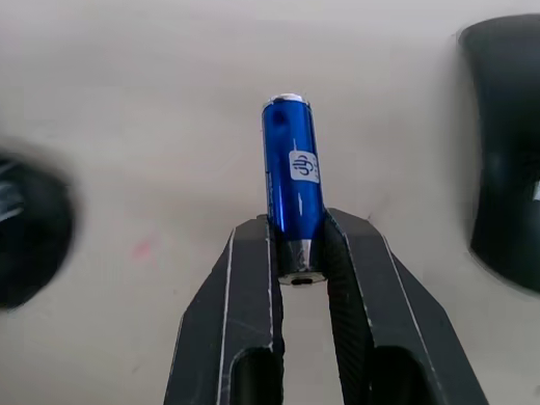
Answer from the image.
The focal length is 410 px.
- What does the battery measure lengthwise? No need to be exact.
- It's about 5 centimetres long.
- between the computer mouse at <520, 243> and the battery which is further from camera
- the computer mouse
